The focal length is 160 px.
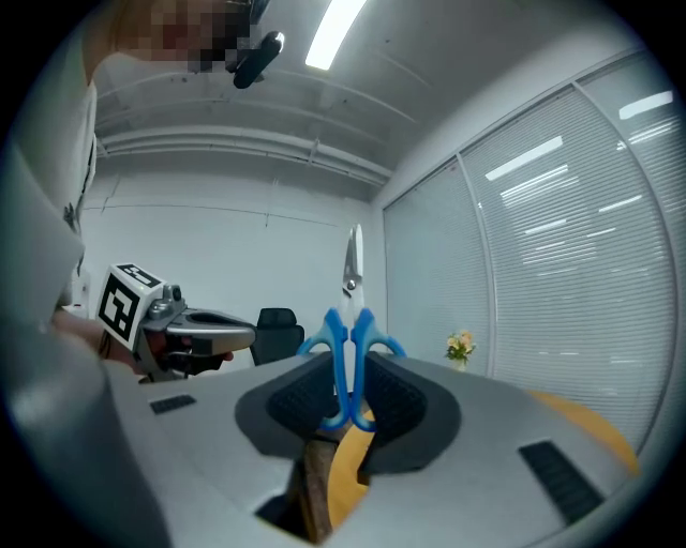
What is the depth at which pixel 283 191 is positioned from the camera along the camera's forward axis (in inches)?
67.43

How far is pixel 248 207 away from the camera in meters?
1.540

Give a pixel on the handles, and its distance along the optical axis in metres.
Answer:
(362, 338), 0.105 metres

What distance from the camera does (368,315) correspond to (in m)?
0.113

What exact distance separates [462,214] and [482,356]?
3.195 ft

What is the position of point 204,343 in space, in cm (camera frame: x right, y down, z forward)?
(-15.4, 7.6, 13.4)

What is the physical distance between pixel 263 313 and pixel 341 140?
2.450 m

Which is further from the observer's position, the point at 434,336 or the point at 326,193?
the point at 326,193

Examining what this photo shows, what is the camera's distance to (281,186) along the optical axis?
5.622 feet

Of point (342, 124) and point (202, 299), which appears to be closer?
point (202, 299)

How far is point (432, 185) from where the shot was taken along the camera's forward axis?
47.99 inches

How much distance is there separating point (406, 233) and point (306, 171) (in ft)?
4.903

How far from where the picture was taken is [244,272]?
1.438m

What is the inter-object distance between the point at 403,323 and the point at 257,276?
1496 mm

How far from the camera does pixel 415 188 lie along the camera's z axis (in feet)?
4.621

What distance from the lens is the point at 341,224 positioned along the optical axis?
190.8 cm

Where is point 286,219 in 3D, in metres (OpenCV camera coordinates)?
(-0.656, -0.588, 1.674)

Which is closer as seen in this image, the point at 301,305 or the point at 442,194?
the point at 442,194
